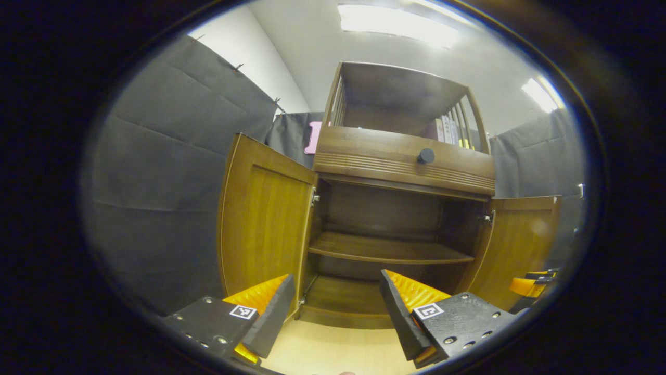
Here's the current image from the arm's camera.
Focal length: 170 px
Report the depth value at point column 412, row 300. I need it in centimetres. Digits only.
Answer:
7.7
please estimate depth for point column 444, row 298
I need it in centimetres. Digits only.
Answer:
6.8
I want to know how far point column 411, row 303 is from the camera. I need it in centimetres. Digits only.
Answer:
7.3
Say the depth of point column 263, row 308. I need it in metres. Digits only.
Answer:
0.071
